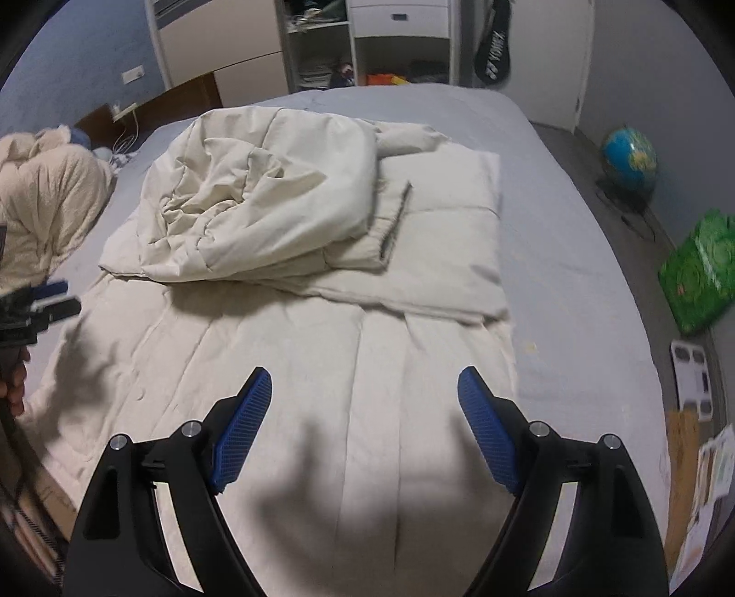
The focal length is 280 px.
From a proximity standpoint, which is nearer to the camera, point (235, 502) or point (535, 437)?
point (535, 437)

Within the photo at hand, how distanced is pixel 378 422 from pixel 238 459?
0.346 feet

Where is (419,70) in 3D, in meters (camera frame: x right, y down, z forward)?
(0.333, -1.454, 1.337)

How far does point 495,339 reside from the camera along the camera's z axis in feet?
0.698

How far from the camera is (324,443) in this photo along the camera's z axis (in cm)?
15.8

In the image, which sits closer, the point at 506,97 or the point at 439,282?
the point at 439,282

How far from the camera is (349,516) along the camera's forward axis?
0.422 feet

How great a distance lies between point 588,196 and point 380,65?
1477mm

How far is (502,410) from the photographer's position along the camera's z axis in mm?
81

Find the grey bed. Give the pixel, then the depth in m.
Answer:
[565, 257], 0.275 m

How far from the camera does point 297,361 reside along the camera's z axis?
19.9 cm

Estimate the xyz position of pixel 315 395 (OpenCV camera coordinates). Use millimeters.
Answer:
(-34, 64, 180)

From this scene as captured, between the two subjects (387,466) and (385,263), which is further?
(385,263)

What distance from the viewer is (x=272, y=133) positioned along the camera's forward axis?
0.252 m

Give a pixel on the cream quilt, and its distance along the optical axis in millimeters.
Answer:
(294, 221), 201 millimeters

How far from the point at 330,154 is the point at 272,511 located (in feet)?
0.891

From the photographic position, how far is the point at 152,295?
0.264 m

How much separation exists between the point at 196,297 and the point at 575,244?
450mm

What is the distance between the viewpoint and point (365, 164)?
0.711 feet
